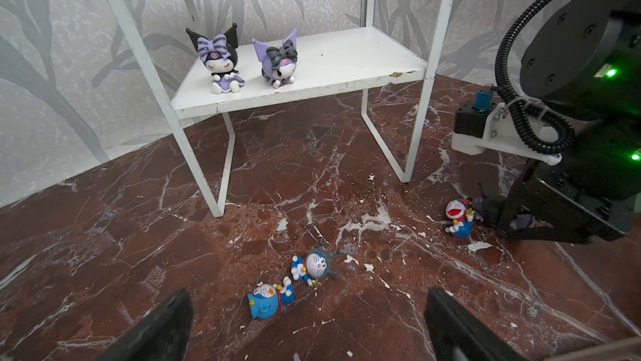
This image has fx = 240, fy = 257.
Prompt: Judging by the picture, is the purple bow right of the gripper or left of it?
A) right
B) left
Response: B

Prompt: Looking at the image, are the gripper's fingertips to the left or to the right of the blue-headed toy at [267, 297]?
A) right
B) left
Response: A

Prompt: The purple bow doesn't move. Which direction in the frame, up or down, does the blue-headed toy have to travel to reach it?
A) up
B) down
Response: A

